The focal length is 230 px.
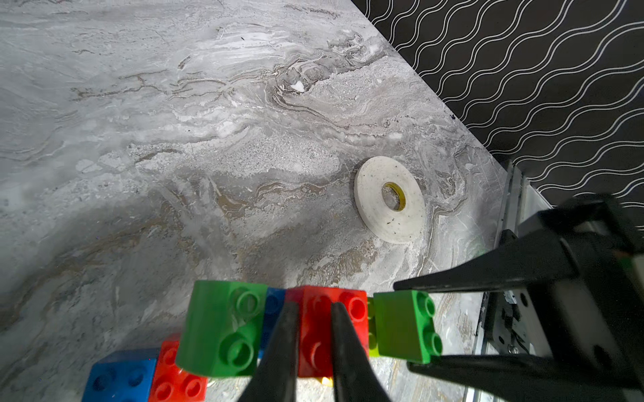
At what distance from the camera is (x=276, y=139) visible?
282 mm

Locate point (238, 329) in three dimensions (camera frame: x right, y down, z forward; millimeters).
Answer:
(-31, 52, 89)

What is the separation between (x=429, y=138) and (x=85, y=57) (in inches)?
19.12

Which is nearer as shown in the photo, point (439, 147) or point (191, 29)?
point (191, 29)

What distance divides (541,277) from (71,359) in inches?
10.99

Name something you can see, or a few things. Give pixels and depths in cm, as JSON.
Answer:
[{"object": "red brick", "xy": [324, 330], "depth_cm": 9.0}, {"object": "white tape roll", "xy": [390, 199], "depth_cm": 32.4}, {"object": "dark green end brick", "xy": [405, 326], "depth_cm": 12.2}]

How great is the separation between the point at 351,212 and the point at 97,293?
24.5 centimetres

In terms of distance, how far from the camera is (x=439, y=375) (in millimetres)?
111

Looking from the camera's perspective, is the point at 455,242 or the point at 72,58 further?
the point at 455,242

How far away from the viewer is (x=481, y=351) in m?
0.296

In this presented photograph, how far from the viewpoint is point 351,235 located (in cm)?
27.7

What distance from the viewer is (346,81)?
0.382m

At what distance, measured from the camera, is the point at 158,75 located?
24.7cm

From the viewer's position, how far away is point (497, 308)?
32.0 centimetres

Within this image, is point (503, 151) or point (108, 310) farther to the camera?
point (503, 151)

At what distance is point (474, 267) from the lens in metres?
0.115

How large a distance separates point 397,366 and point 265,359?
9.59 inches

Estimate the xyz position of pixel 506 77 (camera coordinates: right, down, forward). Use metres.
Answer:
(0.380, -0.210, 0.448)
